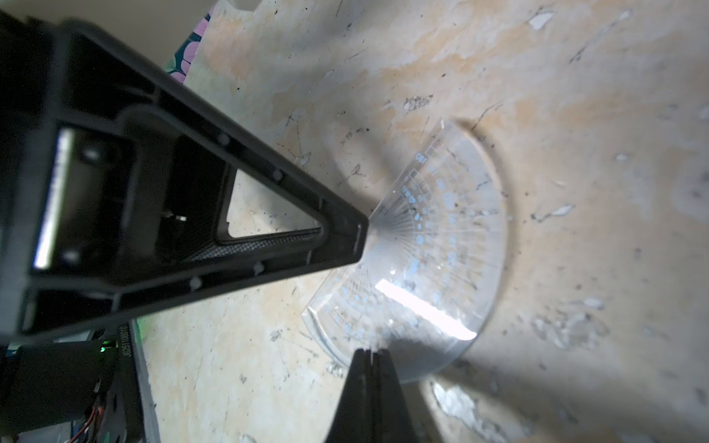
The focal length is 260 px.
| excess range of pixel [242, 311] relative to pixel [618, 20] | 88 mm |
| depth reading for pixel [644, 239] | 60 mm |
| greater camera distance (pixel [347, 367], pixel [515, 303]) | Pixel [347, 367] |
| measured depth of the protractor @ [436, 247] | 92 mm |
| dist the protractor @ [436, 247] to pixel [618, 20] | 85 mm |
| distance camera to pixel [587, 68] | 74 mm |
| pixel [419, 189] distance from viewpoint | 101 mm |
